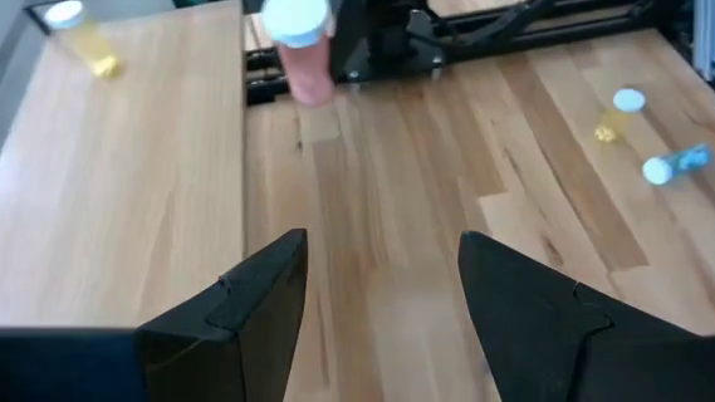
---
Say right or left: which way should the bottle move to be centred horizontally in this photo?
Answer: Right.
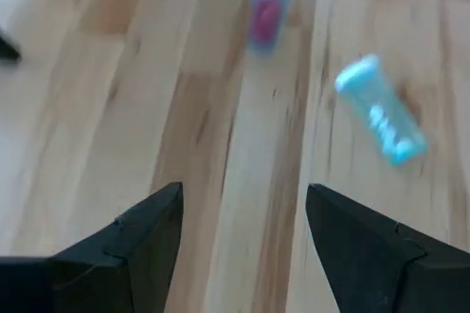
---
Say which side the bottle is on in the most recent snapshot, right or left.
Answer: Right.
